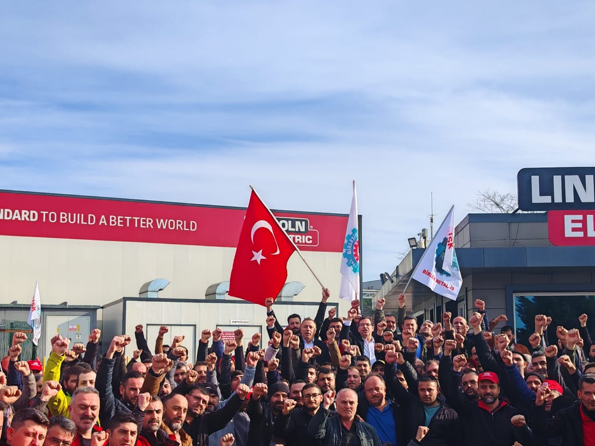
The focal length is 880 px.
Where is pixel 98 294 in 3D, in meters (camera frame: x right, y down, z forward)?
(-6.58, 2.38, 29.07)

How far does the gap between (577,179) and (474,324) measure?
788 centimetres

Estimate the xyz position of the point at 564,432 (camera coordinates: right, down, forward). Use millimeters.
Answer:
(2339, 1838, 7630)

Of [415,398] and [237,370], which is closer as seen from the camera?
[415,398]

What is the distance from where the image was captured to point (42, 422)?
491cm

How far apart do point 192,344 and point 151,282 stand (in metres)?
5.10

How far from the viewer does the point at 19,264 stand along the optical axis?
92.6 feet

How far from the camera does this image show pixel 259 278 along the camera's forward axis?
1211 cm

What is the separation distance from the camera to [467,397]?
8658 millimetres

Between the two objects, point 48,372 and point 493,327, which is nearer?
point 48,372

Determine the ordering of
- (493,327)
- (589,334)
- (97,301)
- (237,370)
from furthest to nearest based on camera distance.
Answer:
(97,301)
(589,334)
(493,327)
(237,370)

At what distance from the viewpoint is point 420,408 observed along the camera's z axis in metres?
8.90

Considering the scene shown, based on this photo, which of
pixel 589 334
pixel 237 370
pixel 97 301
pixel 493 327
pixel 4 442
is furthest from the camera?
pixel 97 301

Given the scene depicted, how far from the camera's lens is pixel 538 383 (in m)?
8.67

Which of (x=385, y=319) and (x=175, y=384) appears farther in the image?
(x=385, y=319)

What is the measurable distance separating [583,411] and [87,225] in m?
24.0

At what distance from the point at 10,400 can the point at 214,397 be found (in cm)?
286

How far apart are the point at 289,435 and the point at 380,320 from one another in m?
5.84

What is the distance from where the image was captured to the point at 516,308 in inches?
663

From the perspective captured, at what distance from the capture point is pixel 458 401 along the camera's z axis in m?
8.76

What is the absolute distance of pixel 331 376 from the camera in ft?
29.0

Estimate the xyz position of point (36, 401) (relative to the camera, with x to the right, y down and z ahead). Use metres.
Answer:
(-2.10, 1.43, 7.00)

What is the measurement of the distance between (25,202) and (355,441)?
22803 millimetres
